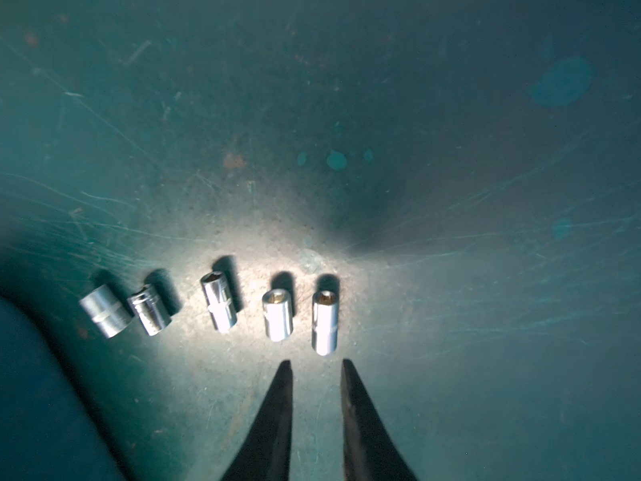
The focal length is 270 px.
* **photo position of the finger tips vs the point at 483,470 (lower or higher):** higher
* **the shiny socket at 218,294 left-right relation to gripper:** left
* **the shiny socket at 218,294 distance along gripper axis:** 1.5 inches
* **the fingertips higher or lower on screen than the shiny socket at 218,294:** lower
